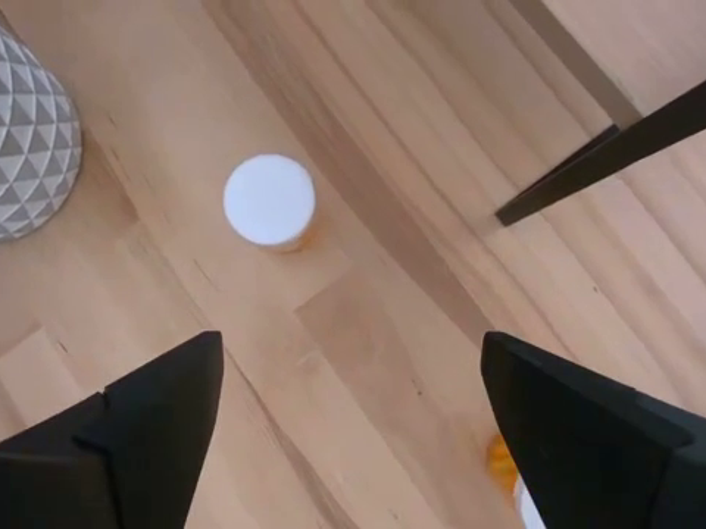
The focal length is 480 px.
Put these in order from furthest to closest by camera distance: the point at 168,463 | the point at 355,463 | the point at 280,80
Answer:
the point at 280,80, the point at 355,463, the point at 168,463

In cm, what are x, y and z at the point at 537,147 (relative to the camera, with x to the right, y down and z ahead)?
(11.2, -7.2, 30.4)

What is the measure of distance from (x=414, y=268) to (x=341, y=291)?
0.151ft

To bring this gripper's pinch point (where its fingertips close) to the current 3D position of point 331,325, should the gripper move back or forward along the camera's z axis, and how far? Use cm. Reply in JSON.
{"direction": "forward", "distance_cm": 18.3}

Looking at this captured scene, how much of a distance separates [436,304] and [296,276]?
0.284 feet

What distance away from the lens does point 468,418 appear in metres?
0.29

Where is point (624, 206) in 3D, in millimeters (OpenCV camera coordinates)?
(162, -35, 302)

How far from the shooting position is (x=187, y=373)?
8.0 cm

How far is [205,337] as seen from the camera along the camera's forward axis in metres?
0.10

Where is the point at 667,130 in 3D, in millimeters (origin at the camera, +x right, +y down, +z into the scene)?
(89, -38, 144)

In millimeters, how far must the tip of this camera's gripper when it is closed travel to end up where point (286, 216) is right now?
132

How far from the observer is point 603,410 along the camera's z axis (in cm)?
7.2

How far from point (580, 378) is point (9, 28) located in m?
0.40

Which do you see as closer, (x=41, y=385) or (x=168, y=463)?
(x=168, y=463)

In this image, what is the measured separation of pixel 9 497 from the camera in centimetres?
3.9

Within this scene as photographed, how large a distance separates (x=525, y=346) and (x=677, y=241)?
0.841 ft

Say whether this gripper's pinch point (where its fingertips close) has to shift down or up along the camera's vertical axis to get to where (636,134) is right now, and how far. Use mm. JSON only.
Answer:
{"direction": "up", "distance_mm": 60}

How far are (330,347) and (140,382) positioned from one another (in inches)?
8.64

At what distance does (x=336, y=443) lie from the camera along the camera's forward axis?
28.6cm

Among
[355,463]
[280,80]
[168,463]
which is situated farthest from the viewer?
[280,80]

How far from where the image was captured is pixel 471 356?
292mm

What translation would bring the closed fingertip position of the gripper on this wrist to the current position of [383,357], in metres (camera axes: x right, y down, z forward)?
(0.016, 0.037, 0.182)

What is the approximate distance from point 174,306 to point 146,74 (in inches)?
6.08

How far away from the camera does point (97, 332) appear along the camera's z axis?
290 mm

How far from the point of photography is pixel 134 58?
30.6 centimetres

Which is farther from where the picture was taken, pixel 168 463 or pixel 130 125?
pixel 130 125

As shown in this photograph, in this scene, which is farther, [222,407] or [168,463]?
[222,407]
